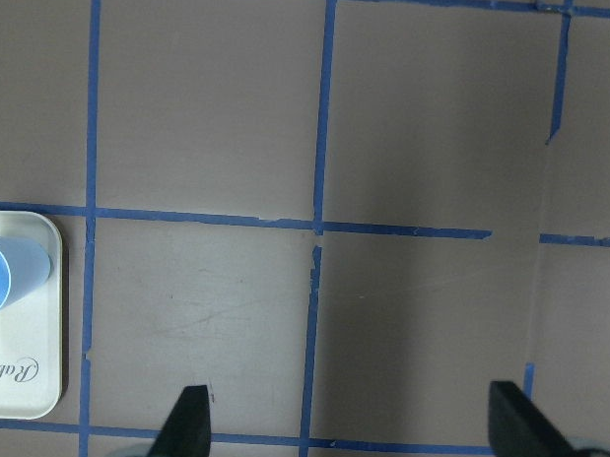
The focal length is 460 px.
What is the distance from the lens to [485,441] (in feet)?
1.654

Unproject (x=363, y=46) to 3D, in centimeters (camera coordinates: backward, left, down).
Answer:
(-47.5, -6.0, -18.9)

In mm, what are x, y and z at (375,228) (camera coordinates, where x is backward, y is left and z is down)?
(-488, -76, -1)

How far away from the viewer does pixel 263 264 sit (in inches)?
19.35

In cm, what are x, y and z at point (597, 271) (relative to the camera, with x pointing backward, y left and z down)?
(-49.0, -31.7, 4.7)

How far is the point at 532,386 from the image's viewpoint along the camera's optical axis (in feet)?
1.639

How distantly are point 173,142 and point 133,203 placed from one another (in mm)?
78

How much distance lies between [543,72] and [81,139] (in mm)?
490

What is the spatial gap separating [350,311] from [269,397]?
130 millimetres

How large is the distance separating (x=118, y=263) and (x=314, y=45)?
1.016ft

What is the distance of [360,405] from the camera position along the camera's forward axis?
50.2 cm

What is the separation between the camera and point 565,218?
0.486 meters

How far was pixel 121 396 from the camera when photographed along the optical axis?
50.3cm

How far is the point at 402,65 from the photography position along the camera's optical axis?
0.476 meters

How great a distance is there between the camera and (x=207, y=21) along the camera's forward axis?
474 millimetres

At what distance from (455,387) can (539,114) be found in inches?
12.09

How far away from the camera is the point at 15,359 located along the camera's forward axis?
1.634ft

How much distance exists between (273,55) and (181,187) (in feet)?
0.552
